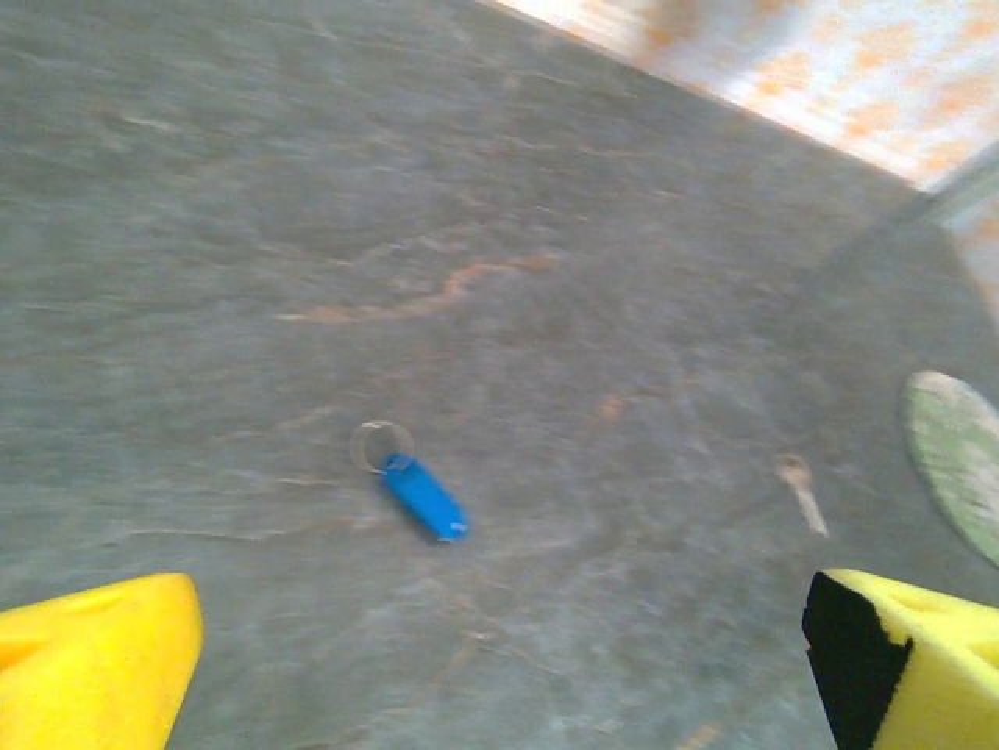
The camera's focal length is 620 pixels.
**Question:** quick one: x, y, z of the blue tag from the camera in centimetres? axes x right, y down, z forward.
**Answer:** -3.7, 4.6, 27.3

